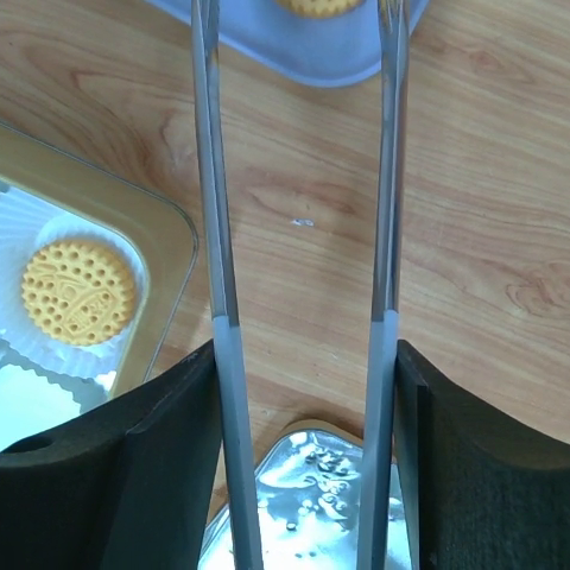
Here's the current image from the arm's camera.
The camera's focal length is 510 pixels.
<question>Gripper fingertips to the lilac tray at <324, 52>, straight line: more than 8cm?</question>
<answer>yes</answer>
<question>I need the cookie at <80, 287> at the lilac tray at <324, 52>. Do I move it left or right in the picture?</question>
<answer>right</answer>
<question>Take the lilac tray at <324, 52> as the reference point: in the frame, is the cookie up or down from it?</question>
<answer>down</answer>
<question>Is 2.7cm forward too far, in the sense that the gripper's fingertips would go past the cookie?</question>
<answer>no</answer>
